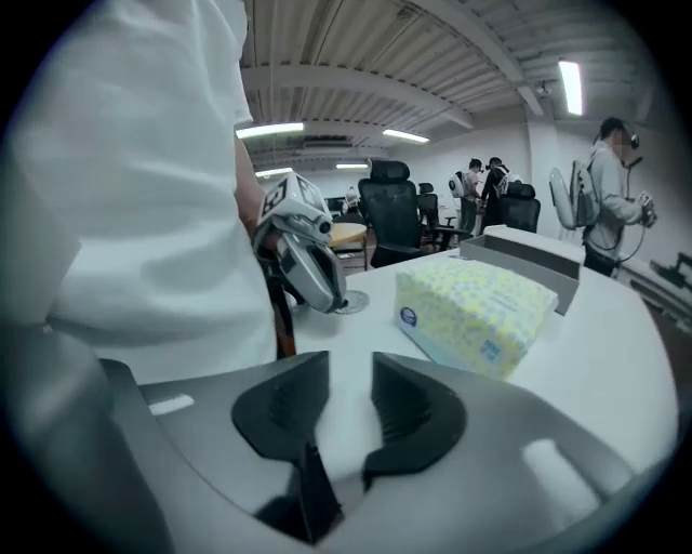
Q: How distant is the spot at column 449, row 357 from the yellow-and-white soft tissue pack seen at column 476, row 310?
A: Approximately 5.2 cm
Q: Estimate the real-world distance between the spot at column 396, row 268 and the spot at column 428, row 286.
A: Approximately 23.5 cm
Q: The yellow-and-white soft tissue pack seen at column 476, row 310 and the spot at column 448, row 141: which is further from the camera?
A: The spot at column 448, row 141
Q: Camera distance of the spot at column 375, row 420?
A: Approximately 9.8 cm
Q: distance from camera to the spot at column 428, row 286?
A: Approximately 13.1 cm
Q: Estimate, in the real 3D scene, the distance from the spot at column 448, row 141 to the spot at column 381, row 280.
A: Approximately 478.1 cm
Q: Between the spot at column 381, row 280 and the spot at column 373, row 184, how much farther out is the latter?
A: Approximately 64.5 cm
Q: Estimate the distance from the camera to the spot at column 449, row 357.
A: Approximately 11.6 cm
